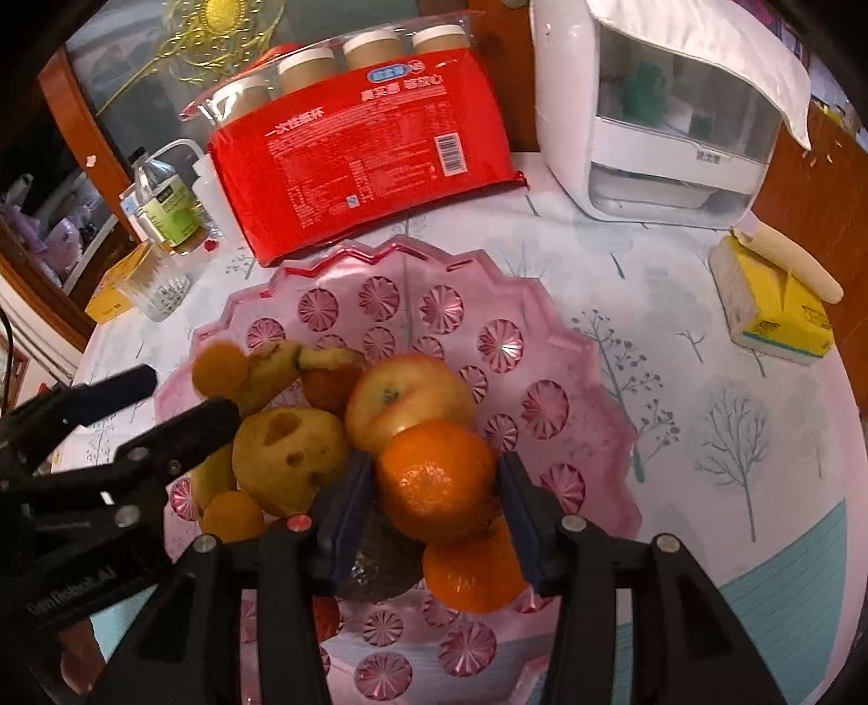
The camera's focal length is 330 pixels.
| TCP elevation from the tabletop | 6.7 cm |
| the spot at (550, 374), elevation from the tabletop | 5.1 cm |
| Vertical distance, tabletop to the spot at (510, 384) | 3.5 cm |
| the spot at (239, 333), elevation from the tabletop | 5.4 cm |
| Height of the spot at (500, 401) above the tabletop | 2.9 cm |
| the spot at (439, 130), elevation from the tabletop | 8.6 cm |
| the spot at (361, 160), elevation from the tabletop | 7.8 cm |
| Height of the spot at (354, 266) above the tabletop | 6.0 cm |
